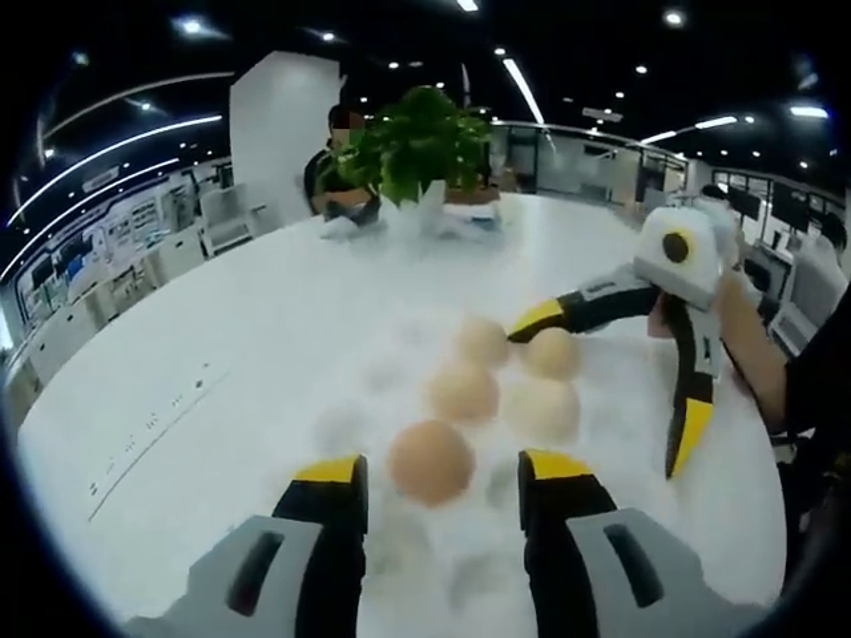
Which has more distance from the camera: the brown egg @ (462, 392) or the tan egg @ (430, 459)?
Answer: the brown egg
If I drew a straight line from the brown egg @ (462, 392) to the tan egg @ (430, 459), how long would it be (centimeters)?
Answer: approx. 4.9 cm
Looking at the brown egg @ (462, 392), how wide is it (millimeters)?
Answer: approx. 44 mm
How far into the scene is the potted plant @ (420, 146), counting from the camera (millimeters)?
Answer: approx. 426 mm
